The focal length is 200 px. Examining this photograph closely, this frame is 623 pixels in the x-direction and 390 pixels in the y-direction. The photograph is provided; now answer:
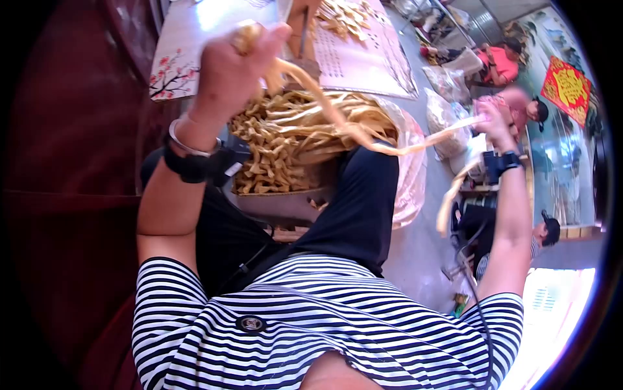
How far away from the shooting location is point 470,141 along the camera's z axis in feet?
3.531

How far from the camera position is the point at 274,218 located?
0.782 meters

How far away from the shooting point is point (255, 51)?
0.464ft

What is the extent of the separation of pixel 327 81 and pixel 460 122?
0.350m

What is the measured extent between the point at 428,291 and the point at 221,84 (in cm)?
159.4

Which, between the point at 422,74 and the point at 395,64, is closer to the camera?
the point at 395,64

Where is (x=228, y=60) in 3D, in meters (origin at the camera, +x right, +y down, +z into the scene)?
(-0.064, -0.101, 0.136)

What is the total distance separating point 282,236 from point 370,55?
0.498 m

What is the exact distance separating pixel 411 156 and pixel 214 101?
0.534m

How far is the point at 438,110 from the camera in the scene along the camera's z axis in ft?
3.718

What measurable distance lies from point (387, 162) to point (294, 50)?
0.299 metres

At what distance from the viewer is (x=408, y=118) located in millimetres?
522

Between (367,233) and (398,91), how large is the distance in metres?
0.340

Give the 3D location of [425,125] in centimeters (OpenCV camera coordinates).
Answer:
(86.4, -40.1, 121.1)

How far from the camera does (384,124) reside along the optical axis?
49.9 cm

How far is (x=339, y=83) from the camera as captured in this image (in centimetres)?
34.8

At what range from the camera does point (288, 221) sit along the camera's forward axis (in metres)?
0.790

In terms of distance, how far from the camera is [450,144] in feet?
3.574

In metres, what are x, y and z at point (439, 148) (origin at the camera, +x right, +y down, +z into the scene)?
(0.951, -0.233, 1.174)
